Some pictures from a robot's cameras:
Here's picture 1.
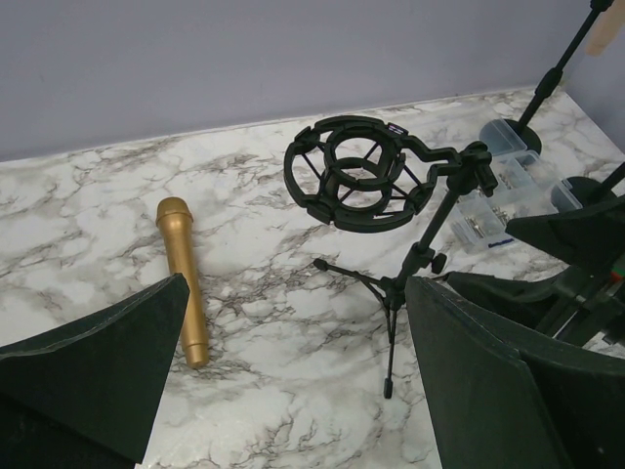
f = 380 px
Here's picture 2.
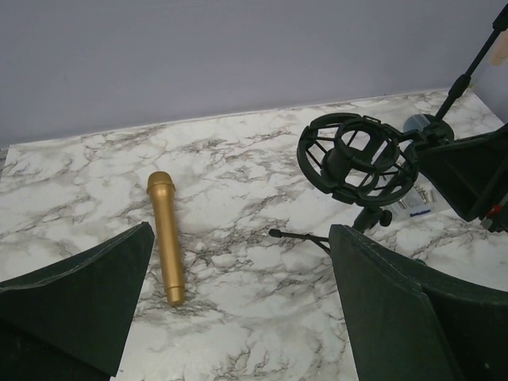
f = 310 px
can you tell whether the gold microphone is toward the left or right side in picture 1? left
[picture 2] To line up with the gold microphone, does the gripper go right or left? left
